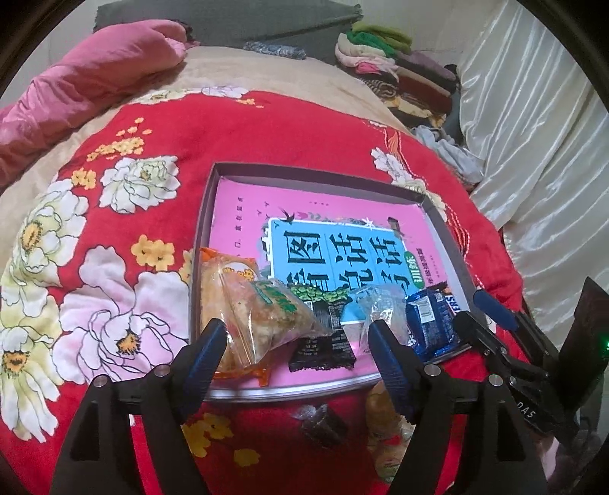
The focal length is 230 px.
Relative to the camera, the surface at column 482, row 175 sits at a depth of 1105 mm.
The scene depth at the red floral bed cover at column 267, row 126 is 362 mm.
A straight line from the surface at column 482, row 175 to the red floral bed cover at column 267, row 126 would be 1473 mm long.
The grey tray at column 205, row 213 lies at roughly 197 mm from the camera.
